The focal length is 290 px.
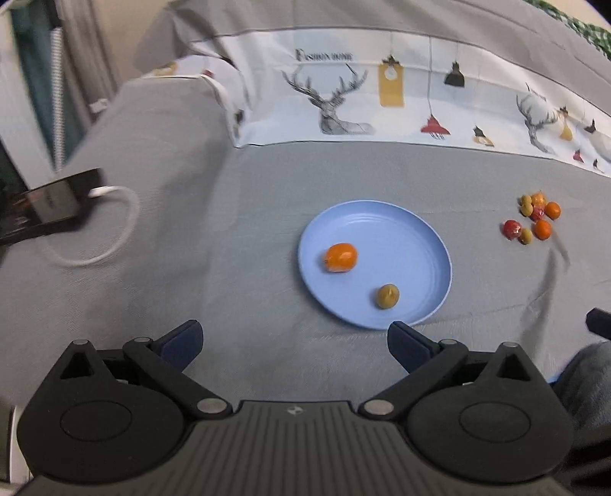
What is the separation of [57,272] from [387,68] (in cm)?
70.2

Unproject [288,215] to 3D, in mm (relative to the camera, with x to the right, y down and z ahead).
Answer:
(-13, -59, 422)

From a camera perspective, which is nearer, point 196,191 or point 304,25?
point 196,191

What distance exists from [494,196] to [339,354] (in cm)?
43.1

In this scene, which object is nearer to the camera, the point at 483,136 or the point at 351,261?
the point at 351,261

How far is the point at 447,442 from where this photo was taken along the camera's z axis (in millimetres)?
44

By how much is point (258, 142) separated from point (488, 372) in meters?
0.571

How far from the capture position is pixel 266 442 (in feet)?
0.161

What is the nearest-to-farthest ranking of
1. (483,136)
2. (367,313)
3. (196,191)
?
(367,313)
(196,191)
(483,136)

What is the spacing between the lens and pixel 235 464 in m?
0.042

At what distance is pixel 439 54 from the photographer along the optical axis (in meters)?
0.483

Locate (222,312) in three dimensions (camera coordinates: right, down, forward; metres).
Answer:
(-0.087, 0.067, 0.321)

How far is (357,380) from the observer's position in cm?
27.6

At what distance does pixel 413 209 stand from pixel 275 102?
0.391 m

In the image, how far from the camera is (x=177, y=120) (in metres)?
0.346

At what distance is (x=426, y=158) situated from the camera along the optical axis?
513 mm

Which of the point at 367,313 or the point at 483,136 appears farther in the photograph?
the point at 483,136

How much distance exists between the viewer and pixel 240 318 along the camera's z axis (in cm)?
31.9

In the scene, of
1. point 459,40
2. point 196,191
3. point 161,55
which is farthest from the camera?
point 161,55

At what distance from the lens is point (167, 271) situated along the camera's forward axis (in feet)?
0.907

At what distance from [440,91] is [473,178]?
0.257 metres

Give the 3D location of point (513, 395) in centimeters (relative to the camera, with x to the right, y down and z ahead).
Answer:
(5.8, 3.8, 5.3)

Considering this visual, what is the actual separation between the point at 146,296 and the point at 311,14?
2.077 ft
